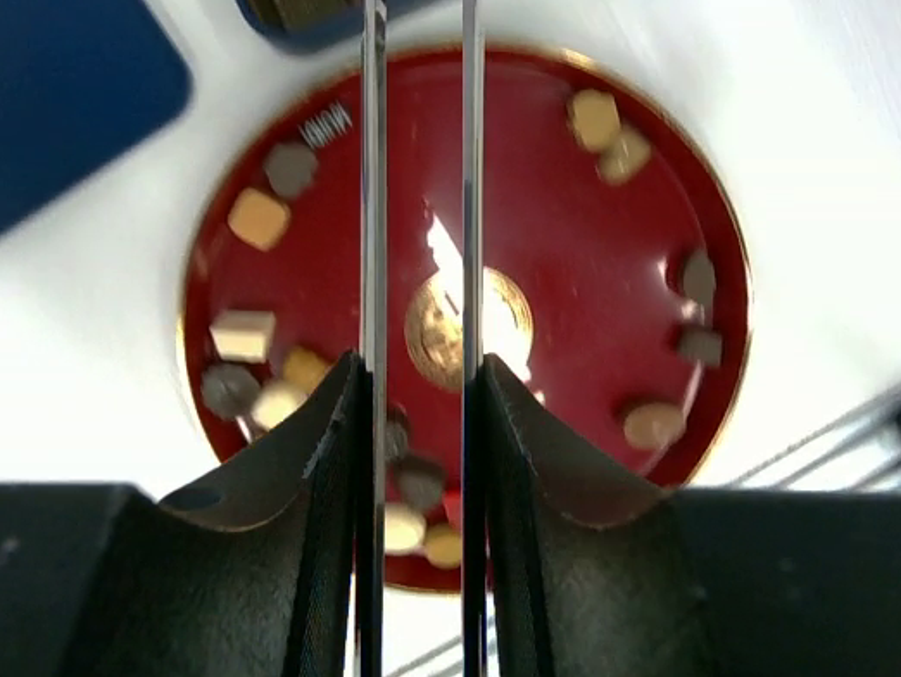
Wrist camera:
Euclidean distance to the red plate at 591,249 from fingertips = 9.6 inches
the gold emblem at 432,322 sideways correction = 0.1 inches to the right
hand lateral shift for the lid at 30,66 = 7.8 inches to the left
